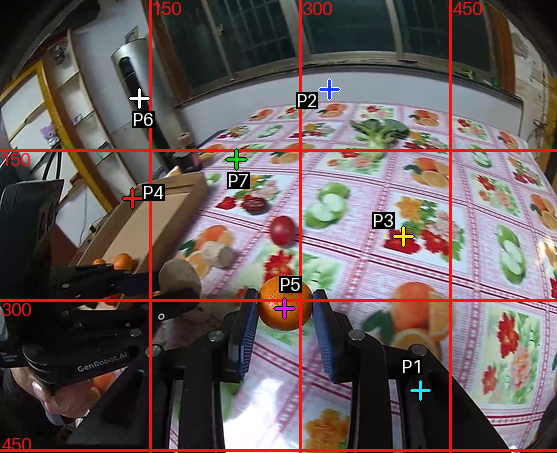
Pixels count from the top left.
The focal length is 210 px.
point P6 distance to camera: 120 centimeters
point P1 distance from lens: 4 centimeters
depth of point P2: 105 centimeters
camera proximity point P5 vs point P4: point P5
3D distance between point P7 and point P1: 46 centimeters
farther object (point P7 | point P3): point P7
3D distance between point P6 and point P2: 154 centimeters
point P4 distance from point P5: 45 centimeters
